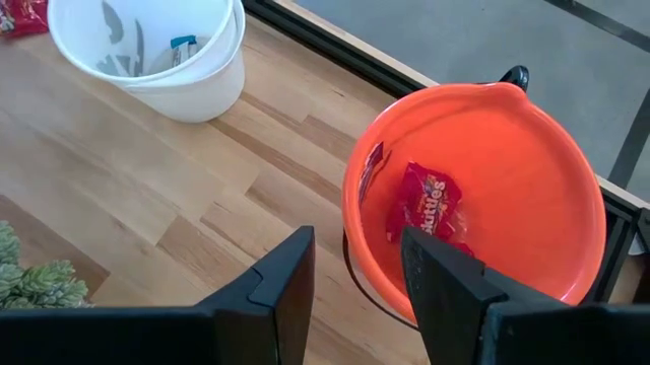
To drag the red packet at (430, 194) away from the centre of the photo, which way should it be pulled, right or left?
right
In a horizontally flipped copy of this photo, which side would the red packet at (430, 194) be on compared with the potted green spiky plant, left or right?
left
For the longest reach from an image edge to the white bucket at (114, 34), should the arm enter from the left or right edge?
right
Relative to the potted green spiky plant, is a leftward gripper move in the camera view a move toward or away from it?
toward
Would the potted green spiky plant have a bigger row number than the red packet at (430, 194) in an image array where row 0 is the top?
yes
